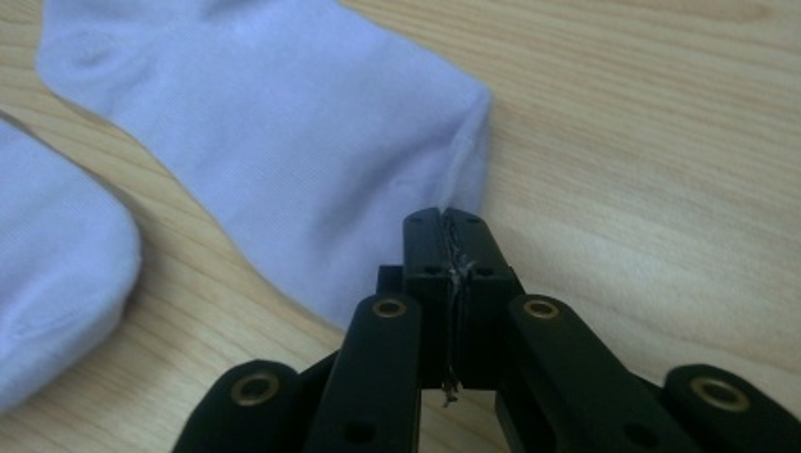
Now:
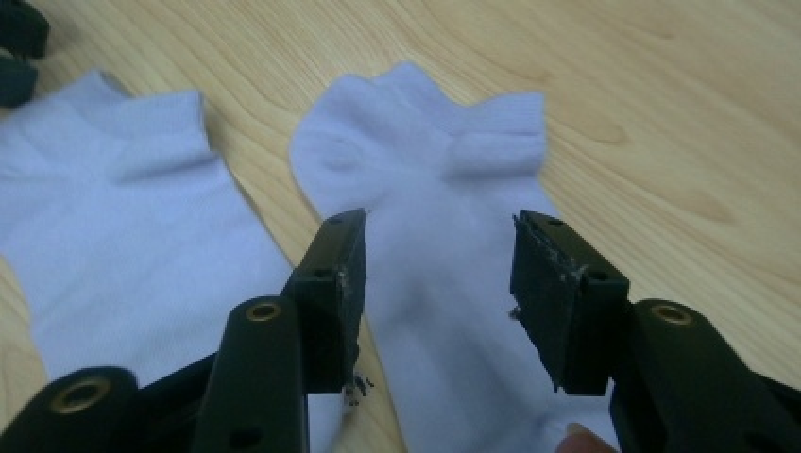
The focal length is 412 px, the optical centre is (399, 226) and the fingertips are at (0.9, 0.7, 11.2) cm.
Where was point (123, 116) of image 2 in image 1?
out of view
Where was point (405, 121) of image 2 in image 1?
out of view
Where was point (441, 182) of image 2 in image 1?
[203, 23]
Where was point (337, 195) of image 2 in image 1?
[101, 85]
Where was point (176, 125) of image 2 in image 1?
out of view
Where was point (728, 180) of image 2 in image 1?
out of view
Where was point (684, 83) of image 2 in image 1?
out of view
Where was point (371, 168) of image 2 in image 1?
[127, 46]
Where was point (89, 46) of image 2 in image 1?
out of view
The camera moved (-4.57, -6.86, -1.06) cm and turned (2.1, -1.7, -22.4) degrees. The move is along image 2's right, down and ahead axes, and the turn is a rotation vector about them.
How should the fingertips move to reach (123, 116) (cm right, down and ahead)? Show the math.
Same point in image 1: out of view, so can't triangulate
Depth ≈ 15.9 cm
Right of the camera ≈ -10.8 cm
Down from the camera ≈ -4.3 cm
Offset = (right, down, depth) - fingertips = (-10.8, -4.3, 15.9) - (0.9, 0.7, 11.2) = (-11.7, -5.0, 4.7) cm
Between the fingers? no
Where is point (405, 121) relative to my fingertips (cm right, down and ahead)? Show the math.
Same point in image 1: out of view, so can't triangulate
Depth ≈ 16.9 cm
Right of the camera = (x - centre x) · depth / focal length = (405 - 399) · 16.9 / 412 = 0.2 cm
Down from the camera = (y - centre y) · depth / focal length = (121 - 226) · 16.9 / 412 = -4.3 cm
Offset = (right, down, depth) - fingertips = (0.2, -4.3, 16.9) - (0.9, 0.7, 11.2) = (-0.7, -5.0, 5.7) cm
Between the fingers? no
